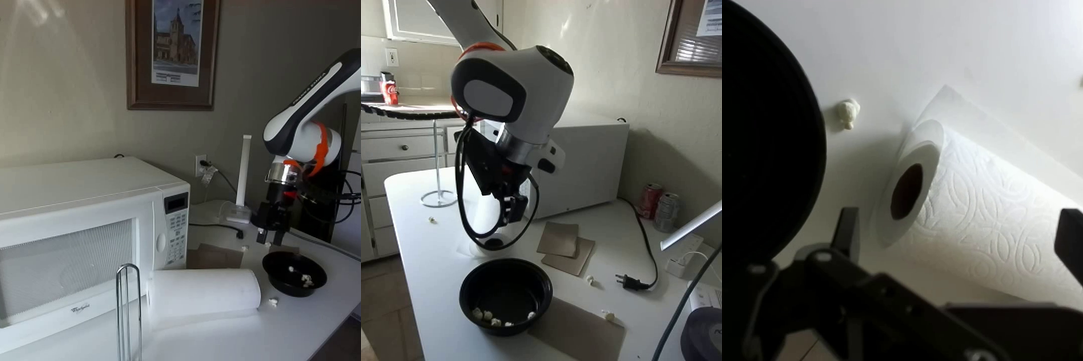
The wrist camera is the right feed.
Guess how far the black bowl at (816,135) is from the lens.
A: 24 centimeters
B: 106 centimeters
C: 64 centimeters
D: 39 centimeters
A
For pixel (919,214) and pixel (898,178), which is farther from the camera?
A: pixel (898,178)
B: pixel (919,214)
A
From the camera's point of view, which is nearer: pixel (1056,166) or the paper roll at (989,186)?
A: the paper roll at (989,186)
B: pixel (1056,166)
A
